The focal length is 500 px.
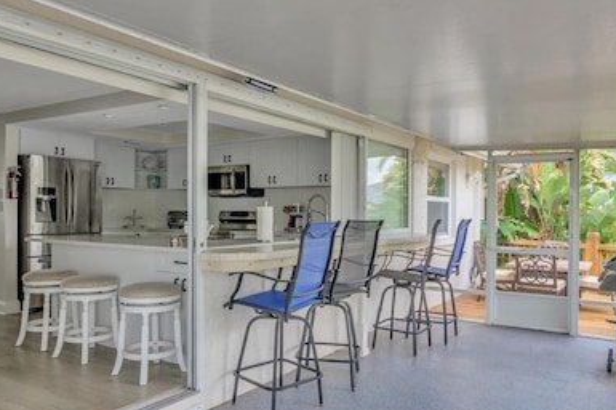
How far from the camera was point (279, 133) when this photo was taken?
5912mm

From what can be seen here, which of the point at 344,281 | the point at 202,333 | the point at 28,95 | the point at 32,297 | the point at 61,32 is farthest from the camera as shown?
the point at 32,297

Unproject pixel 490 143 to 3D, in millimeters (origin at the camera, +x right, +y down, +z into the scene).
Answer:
(2161, -727, 5832)

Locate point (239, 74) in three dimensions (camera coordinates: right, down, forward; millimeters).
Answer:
(-457, -870, 3352)

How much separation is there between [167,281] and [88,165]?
323 cm

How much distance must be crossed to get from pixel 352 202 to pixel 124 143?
3710mm

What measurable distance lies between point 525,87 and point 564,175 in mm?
3241

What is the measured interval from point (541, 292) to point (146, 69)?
492 centimetres

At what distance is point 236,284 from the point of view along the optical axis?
138 inches

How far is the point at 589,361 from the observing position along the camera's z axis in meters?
4.40

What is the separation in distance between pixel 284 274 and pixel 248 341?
22.3 inches

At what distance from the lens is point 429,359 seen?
443 centimetres

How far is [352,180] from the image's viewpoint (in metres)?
5.00

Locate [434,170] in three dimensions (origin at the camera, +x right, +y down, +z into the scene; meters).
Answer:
(1.74, -0.47, 6.80)

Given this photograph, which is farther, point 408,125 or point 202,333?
point 408,125

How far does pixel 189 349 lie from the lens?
317 cm

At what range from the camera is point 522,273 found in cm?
580

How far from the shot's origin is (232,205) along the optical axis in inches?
271

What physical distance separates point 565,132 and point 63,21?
14.5ft

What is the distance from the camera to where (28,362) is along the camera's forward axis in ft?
12.9

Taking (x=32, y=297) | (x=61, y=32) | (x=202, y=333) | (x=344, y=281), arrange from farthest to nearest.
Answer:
(x=32, y=297), (x=344, y=281), (x=202, y=333), (x=61, y=32)

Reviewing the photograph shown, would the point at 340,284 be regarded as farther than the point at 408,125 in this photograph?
No

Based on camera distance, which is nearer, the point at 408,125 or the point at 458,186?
the point at 408,125
